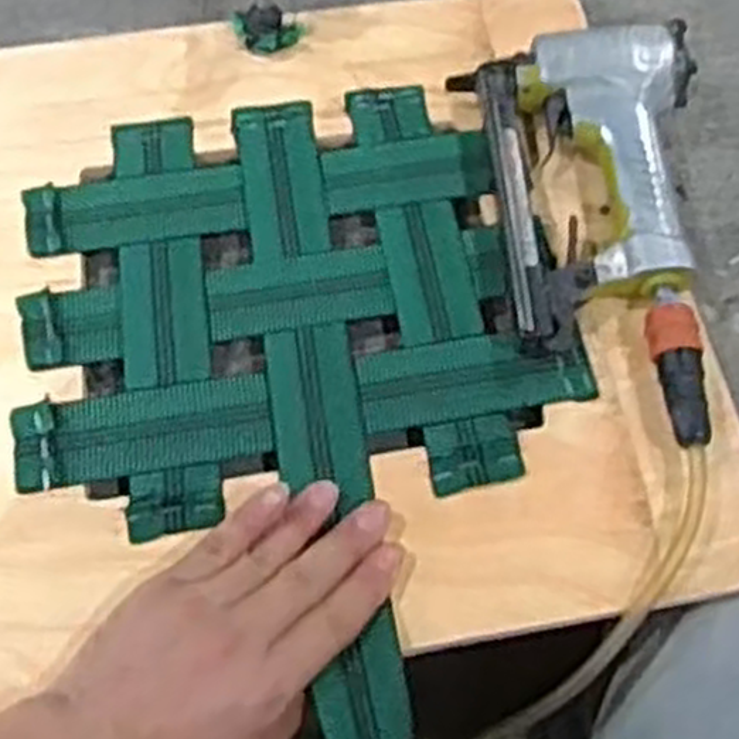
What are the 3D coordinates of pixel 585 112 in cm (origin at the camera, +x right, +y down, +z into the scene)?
(12.4, -14.7, 63.4)

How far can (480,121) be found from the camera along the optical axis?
0.67m

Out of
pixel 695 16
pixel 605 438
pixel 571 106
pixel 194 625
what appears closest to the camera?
pixel 194 625

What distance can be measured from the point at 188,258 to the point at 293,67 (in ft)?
0.47

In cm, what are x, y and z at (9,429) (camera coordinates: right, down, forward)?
(-18.3, 3.0, 58.7)

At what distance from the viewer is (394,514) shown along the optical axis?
0.56m

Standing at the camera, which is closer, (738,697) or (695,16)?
(738,697)

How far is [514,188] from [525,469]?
156 millimetres

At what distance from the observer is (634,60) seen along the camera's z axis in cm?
63.1

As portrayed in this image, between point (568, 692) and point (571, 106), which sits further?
point (571, 106)

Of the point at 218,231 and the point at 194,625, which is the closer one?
the point at 194,625

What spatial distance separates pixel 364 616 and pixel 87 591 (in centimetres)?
13.5

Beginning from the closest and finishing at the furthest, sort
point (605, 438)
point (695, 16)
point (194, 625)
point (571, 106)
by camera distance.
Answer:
point (194, 625) < point (605, 438) < point (571, 106) < point (695, 16)

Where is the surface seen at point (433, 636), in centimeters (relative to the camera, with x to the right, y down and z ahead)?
(3.1, 12.5, 53.6)

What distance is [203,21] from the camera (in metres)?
0.72

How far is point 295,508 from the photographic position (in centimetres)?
55.1

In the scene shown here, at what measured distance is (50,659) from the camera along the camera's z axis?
540 mm

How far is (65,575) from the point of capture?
0.56 m

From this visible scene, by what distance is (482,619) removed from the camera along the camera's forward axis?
54.1cm

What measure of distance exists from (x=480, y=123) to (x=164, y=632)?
346 mm

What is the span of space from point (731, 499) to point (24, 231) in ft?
1.34

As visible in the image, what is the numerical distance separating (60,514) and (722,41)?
49.8 cm

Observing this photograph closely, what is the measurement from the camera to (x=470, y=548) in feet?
1.82
